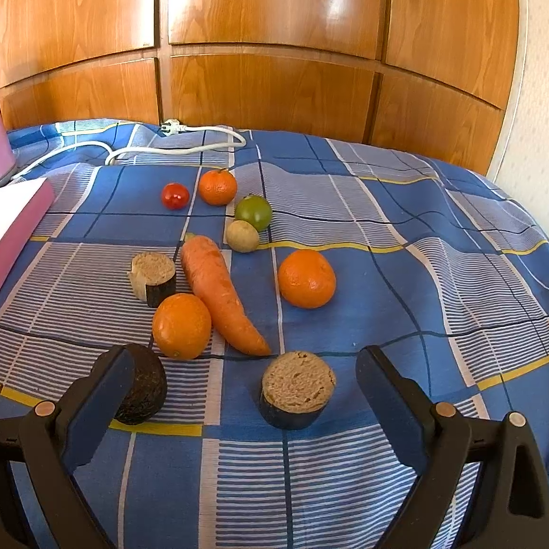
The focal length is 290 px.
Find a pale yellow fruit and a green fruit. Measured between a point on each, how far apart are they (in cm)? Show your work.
Pale yellow fruit: pixel (241, 234), depth: about 23.3 cm
Green fruit: pixel (254, 208), depth: about 24.9 cm
Offset in the image plane: about 2.6 cm
Depth offset = 24.9 - 23.3 = 1.6 cm
Total distance = sqrt(offset in the image plane^2 + depth offset^2) = sqrt(2.6^2 + 1.6^2) = 3.1 cm
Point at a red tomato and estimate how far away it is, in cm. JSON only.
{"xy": [175, 195], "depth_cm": 27.8}
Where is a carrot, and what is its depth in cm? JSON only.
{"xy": [204, 266], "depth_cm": 19.0}
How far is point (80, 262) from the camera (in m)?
0.22
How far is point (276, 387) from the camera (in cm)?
12.5
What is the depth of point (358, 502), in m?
0.10
